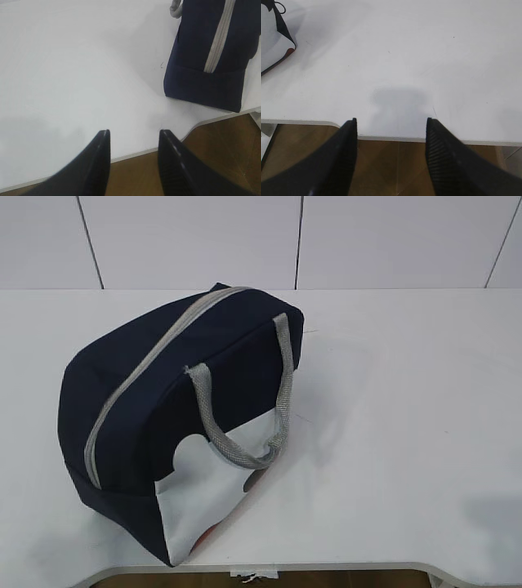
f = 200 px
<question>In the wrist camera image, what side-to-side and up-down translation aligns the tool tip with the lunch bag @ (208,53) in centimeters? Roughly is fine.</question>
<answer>10 centimetres right, 2 centimetres up</answer>
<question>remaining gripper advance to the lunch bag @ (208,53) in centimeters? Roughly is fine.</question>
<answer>18 centimetres</answer>
